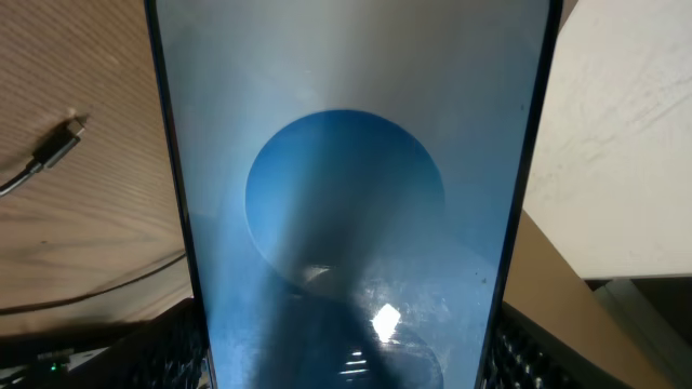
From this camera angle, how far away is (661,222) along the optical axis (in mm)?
494

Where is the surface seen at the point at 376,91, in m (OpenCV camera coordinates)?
(0.005, -0.020, 0.068)

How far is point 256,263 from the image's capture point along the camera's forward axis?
0.272 feet

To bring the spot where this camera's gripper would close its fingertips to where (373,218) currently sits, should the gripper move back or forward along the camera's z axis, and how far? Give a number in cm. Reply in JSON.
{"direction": "back", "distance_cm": 1.8}

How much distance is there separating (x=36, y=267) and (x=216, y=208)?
0.326 meters

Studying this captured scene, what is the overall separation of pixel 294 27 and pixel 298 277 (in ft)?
0.177

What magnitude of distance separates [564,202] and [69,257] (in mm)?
783

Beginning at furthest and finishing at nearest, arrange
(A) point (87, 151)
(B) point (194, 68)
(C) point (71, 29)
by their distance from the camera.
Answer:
(A) point (87, 151), (C) point (71, 29), (B) point (194, 68)

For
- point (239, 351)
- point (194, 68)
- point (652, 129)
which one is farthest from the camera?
point (652, 129)

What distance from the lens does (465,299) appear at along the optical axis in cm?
8.3

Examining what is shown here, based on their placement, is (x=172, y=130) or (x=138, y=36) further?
(x=138, y=36)

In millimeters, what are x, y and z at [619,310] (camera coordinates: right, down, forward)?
(605, 259, 778)

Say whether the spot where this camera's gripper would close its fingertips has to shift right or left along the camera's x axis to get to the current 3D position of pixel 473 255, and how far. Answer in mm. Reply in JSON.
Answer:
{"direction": "right", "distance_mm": 29}

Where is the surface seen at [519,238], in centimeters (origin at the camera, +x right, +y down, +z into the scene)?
(42.2, 10.7, 86.6)

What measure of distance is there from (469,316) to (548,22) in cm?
6.4

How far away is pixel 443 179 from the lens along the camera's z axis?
7.3 cm

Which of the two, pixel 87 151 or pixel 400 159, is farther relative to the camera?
pixel 87 151

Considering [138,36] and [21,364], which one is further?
[21,364]

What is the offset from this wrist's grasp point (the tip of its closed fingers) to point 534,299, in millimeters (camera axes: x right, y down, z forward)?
(435, 211, 720)

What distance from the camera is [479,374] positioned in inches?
3.53

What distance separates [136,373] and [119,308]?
504 mm

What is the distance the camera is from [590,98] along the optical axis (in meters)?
0.478

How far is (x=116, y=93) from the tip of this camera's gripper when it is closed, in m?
0.185

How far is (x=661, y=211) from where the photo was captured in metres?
0.483

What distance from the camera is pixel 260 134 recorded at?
0.235 ft

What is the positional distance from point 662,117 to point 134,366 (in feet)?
1.754

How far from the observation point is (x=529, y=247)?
85.2 cm
